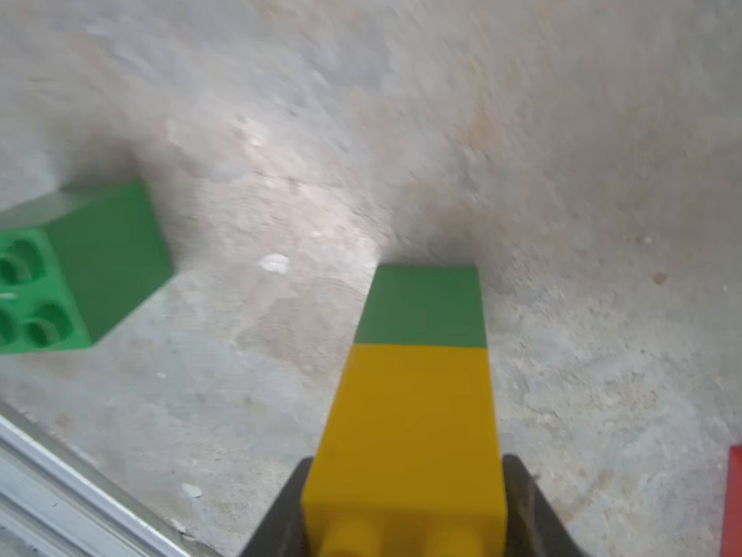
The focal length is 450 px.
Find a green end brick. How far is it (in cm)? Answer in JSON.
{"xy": [48, 270], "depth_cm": 10.8}
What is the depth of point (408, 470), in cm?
7.7
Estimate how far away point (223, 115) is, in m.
0.13
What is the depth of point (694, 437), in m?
0.15
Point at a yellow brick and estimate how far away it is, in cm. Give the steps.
Location: (402, 494)
Endpoints: (311, 470), (500, 470)
Apparent size = 500 - 311 = 189 px
Real size ≈ 3.3 cm
Distance = focal length * real size / apparent size = 450 * 3.3 / 189 = 7.9 cm
